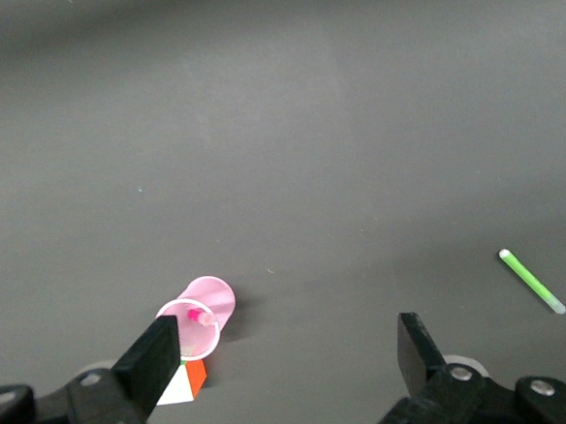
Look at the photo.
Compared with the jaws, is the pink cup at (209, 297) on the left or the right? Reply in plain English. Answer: Measured against the claw, the pink cup at (209, 297) lies left.
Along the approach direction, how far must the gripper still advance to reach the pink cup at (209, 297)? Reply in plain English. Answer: The gripper's remaining advance to be level with the pink cup at (209, 297) is 387 millimetres.
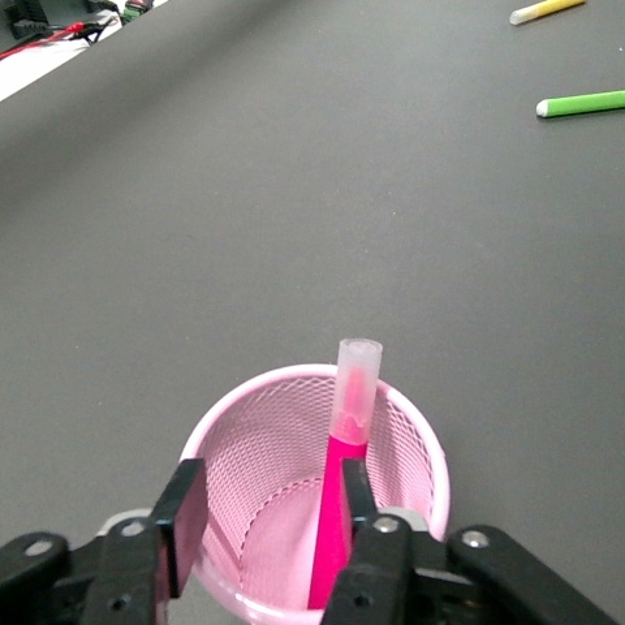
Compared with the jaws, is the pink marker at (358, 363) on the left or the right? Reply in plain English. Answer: Measured against the claw, the pink marker at (358, 363) lies right.
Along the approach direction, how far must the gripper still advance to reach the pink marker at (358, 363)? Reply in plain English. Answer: The gripper's remaining advance to be level with the pink marker at (358, 363) is 28 millimetres.
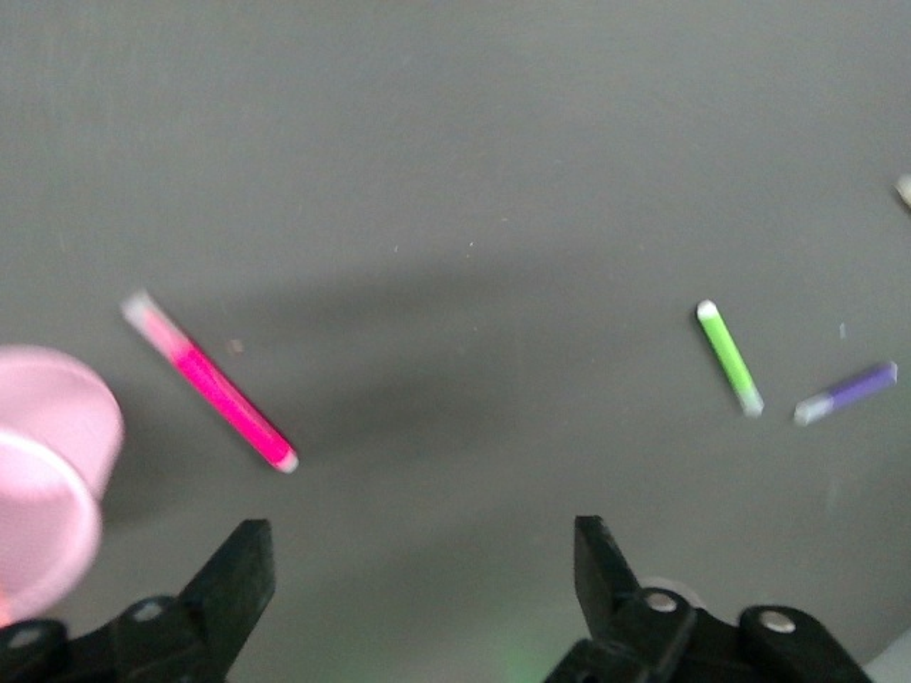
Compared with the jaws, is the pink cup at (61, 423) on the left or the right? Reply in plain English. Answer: Measured against the claw, the pink cup at (61, 423) lies left.
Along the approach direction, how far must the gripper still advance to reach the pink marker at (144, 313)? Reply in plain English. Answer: The gripper's remaining advance to be level with the pink marker at (144, 313) is 140 millimetres.
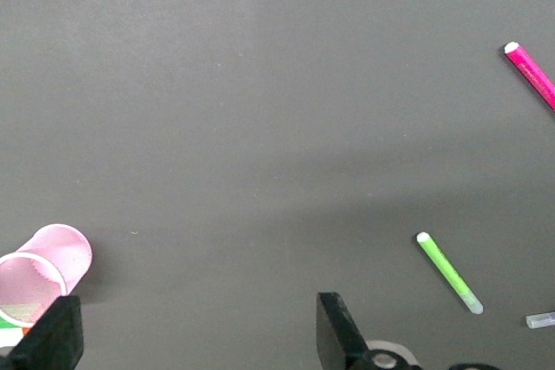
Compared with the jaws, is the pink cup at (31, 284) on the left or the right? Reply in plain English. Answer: Measured against the claw, the pink cup at (31, 284) lies left.
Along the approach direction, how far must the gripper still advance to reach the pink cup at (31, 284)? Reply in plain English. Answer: The gripper's remaining advance to be level with the pink cup at (31, 284) is 360 millimetres.
